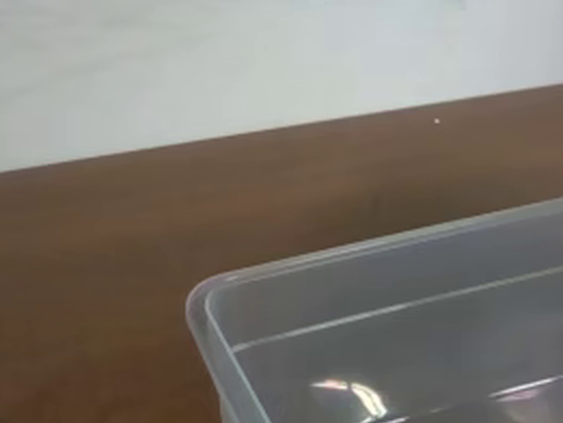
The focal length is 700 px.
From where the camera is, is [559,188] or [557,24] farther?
[557,24]

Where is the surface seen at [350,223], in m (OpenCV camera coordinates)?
(0.045, 0.008, 0.502)

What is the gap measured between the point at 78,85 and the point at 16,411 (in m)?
0.321

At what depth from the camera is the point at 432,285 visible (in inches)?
12.03

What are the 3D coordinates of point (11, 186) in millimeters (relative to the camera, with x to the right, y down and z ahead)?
(-225, -21, 558)

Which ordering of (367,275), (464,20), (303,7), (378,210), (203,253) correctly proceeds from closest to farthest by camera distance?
(367,275) → (203,253) → (378,210) → (303,7) → (464,20)

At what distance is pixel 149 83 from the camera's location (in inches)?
23.57

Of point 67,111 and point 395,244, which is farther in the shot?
point 67,111

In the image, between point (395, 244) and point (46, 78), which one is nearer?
point (395, 244)

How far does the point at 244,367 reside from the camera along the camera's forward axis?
0.921 feet

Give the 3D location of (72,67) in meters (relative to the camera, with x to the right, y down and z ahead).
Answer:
(-0.175, -0.120, 0.569)

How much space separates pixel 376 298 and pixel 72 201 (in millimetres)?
315

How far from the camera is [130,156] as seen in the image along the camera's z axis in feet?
1.998

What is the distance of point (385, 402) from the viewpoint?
0.323 m

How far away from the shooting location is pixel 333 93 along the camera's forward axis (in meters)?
0.666

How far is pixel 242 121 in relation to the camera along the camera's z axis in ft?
2.116

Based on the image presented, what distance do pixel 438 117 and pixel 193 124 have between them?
225 mm

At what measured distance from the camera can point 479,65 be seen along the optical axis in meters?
0.709

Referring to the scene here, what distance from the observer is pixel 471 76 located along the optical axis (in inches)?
27.99

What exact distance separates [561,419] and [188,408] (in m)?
0.171

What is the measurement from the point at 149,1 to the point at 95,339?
0.307 metres

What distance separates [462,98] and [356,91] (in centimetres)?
11.2

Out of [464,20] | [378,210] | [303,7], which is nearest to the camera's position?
[378,210]
